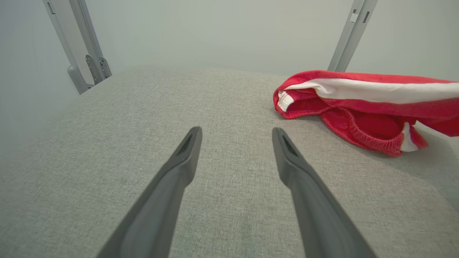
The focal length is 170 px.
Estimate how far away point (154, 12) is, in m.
0.641
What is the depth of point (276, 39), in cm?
63.8
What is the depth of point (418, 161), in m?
0.212
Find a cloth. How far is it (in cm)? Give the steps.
Position in the image: (370, 106)
Endpoints: (364, 148), (368, 74)
Size in pixels = √((368 − 364)² + (148 − 74)²) = 74 px
True size ≈ 9.3 cm
Depth = focal length × true size / size in pixels = 170 × 9.3 / 74 = 21.4 cm
